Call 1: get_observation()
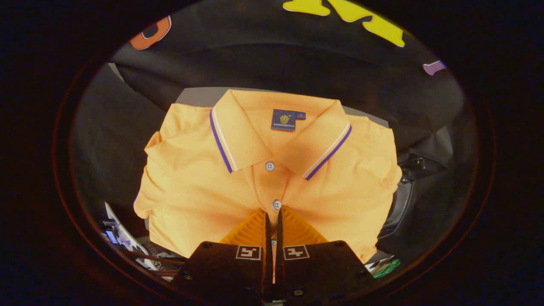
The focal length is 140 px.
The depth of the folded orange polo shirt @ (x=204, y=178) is 124 mm.
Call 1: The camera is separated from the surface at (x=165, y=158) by 124 mm.
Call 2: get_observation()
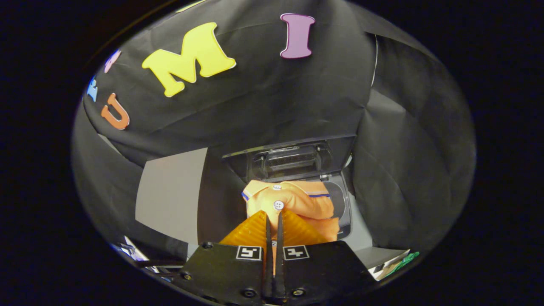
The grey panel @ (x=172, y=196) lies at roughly 277 mm from the camera.
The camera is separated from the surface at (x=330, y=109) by 690 mm.
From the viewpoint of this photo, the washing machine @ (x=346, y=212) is 392 mm away.
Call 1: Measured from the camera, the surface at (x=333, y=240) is 108 mm away.
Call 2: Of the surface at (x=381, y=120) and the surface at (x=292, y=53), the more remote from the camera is the surface at (x=381, y=120).
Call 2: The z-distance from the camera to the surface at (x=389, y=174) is 520 mm.
